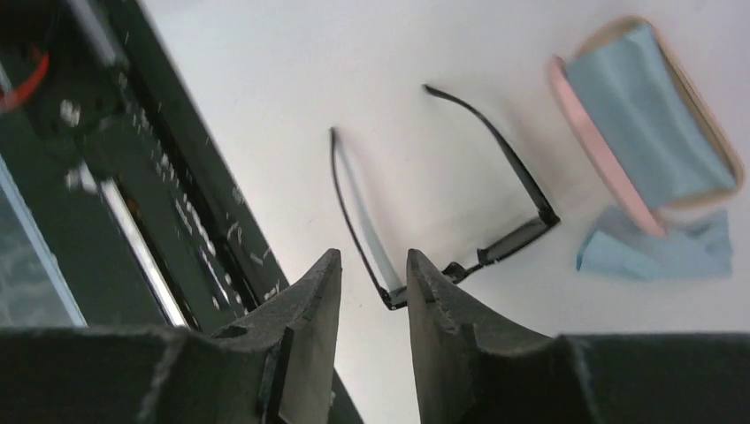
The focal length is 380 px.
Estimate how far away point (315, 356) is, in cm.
8.1
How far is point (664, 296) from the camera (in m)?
0.318
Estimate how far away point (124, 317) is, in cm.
30.7
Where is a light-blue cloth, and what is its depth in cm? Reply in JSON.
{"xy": [618, 75], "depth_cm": 30.0}
